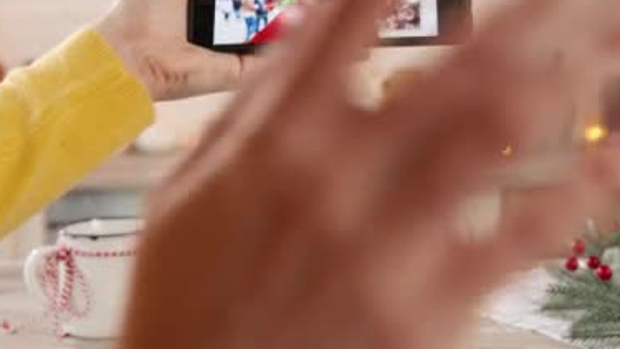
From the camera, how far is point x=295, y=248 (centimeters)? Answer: 69.8 cm
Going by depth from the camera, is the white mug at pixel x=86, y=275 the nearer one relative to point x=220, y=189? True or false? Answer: false
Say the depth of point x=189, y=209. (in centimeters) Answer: 70.1 cm
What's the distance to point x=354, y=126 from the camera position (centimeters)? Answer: 69.5 cm
